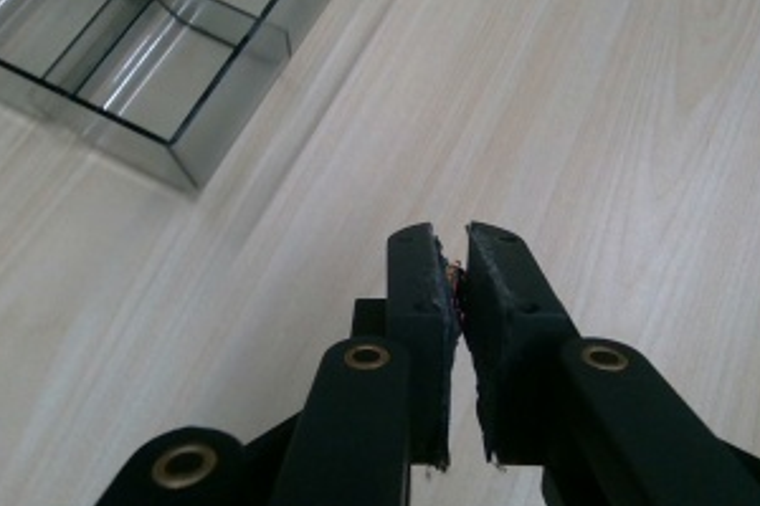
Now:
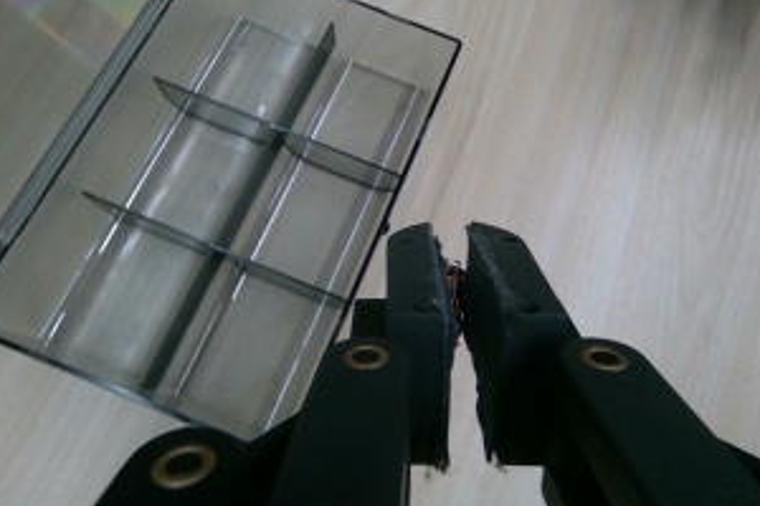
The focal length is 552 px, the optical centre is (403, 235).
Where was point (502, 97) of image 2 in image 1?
out of view
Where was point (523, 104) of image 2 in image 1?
out of view
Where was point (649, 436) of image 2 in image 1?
on the gripper
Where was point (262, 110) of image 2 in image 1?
out of view
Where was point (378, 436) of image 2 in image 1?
on the gripper
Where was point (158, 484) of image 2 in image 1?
on the gripper
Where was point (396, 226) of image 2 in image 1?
out of view
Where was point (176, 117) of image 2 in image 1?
out of view
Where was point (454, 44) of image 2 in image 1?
out of view
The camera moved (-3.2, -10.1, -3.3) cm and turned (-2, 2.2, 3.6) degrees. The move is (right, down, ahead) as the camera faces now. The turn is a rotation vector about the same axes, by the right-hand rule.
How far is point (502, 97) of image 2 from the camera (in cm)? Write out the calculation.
Match in image 1: out of view, so can't triangulate
Depth ≈ 28.5 cm
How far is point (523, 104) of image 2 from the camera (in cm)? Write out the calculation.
Match in image 1: out of view, so can't triangulate
Depth ≈ 28.5 cm
